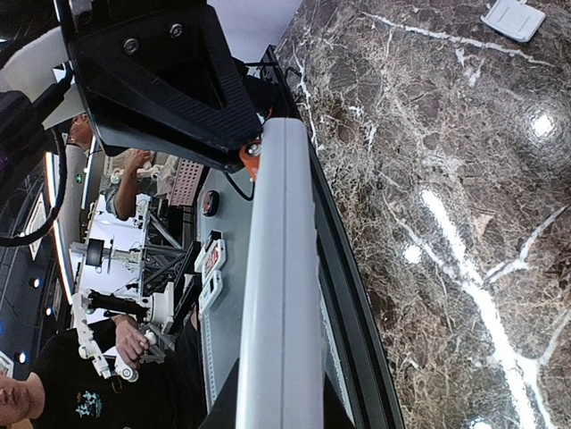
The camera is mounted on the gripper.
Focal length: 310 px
Query: Say which is more distant from the camera: point [535, 309] or point [76, 244].
[1] point [76, 244]
[2] point [535, 309]
Result: [1] point [76, 244]
Query: Depth check: which is nearer the camera, point [275, 340] or point [492, 268]?
[1] point [275, 340]
[2] point [492, 268]
Result: [1] point [275, 340]
Query: How long would a straight line from point [275, 340] to point [425, 22] be?
[1] 323 mm
[2] 671 mm
Result: [1] 323 mm
